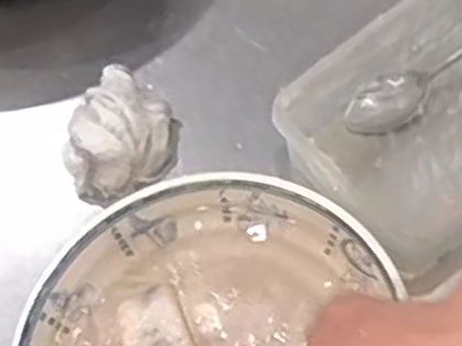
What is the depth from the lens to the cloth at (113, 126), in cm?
58.3
